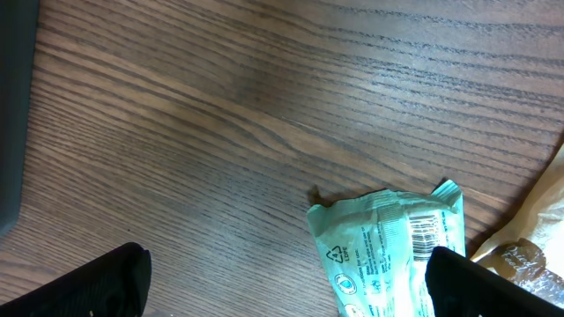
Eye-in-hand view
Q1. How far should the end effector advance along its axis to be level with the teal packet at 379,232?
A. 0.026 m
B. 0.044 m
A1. B

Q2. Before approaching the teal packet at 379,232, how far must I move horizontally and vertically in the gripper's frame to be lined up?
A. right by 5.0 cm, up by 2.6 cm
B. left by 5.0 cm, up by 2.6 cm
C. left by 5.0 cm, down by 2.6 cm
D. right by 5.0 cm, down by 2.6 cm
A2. D

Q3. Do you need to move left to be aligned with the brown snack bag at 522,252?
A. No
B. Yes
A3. A

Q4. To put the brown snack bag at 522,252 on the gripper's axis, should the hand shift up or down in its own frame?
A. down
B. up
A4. A

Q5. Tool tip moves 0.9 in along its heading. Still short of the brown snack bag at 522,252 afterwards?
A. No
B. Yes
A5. B

